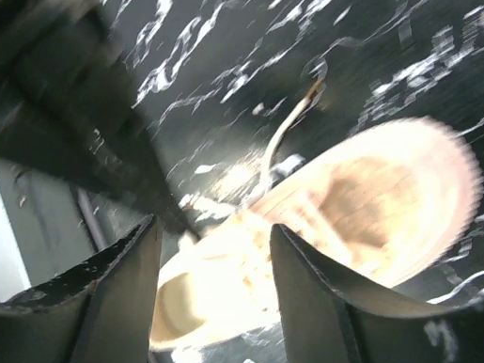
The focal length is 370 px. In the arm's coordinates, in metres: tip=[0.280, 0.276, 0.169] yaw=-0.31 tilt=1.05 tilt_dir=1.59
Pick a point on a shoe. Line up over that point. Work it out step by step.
Shoe: pixel (384, 201)
Spot straight below the gripper: (313, 222)
Gap right in the picture ~ 0.056 m
Gap up in the picture ~ 0.014 m
Picture right, in the arm's axes = (cos(yaw), sin(yaw)) = (cos(-0.31), sin(-0.31)) = (0.952, -0.305)
Picture up, in the arm's axes = (-sin(yaw), cos(yaw)) = (0.305, 0.952)
Move = gap right * picture right + gap up * picture up = 0.056 * (0.952, -0.305) + 0.014 * (0.305, 0.952) = (0.058, -0.004) m
Target = tip + move = (0.280, 0.276) + (0.058, -0.004) = (0.338, 0.272) m
Length of the move = sqrt(0.058**2 + (-0.004)**2) = 0.058 m
Lined up already (within 0.02 m)? 0.058 >= 0.02, so no
